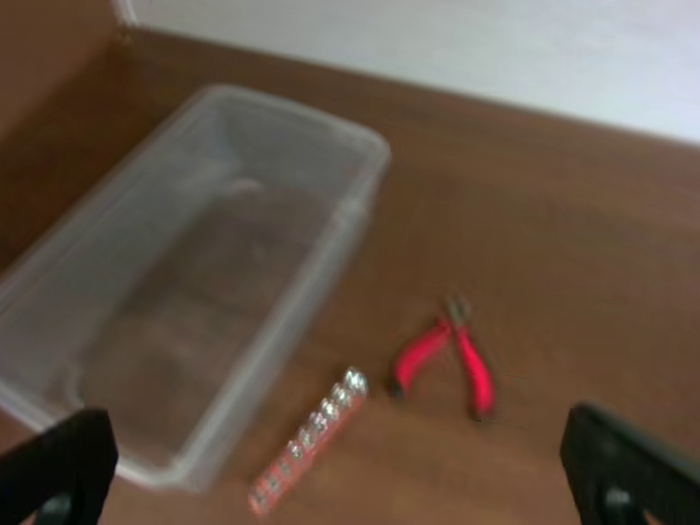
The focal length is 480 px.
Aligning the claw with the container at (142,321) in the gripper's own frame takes 18.1 centimeters to the left and 16.2 centimeters down.
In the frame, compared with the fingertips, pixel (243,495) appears lower.
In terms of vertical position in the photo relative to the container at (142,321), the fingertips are further down.
